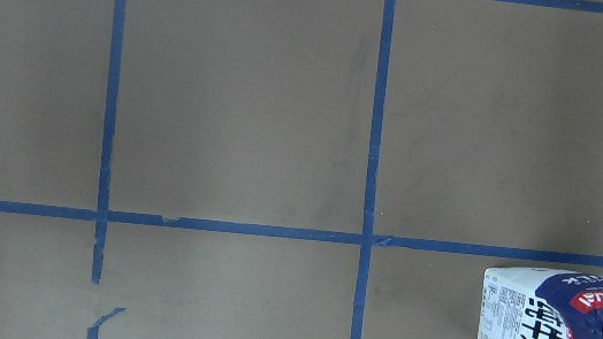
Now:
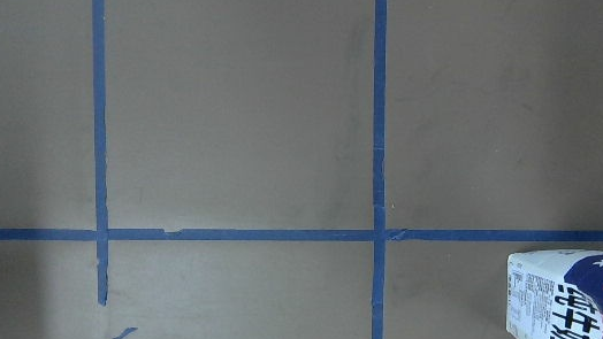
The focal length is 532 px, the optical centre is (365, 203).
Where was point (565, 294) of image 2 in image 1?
[535, 307]
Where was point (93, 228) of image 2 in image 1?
[94, 208]
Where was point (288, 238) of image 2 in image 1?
[280, 235]
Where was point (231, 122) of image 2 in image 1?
[237, 120]
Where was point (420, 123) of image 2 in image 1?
[414, 138]
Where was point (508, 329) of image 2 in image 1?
[479, 338]
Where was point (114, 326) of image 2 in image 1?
[104, 305]
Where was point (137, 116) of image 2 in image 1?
[147, 106]
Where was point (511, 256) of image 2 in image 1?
[488, 270]
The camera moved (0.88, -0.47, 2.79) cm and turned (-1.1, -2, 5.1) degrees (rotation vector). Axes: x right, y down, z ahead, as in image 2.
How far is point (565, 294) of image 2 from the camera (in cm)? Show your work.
In image 1: (535, 307)
Lens distortion: small
With the camera's turn undone = (535, 307) rotated by (1.1, 2, -5.1) degrees = (563, 281)
Disparity in y = 281 − 294 = -13 px
Pixels from centre = 281 − 203 = 78 px
Depth = (focal length × move down − pixels from centre × move ahead) / disparity = (532 × (-0.47) − 78 × 2.79) / (-13) = (-250.04 − 217.62) / (-13) = -467.66 / (-13) = 36.0 cm
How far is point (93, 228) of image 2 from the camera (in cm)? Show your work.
In image 1: (94, 208)
Lens distortion: small
With the camera's turn undone = (94, 208) rotated by (1.1, 2, -5.1) degrees = (118, 221)
Disparity in x = 118 − 93 = 25 px
Pixels from centre = 118 − 365 = -247 px
Depth = (focal length × move right − pixels from centre × move ahead) / disparity = (532 × 0.88 − (-247) × 2.79) / 25 = (468.16 − (-689.13)) / 25 = 1157.29 / 25 = 46.3 cm
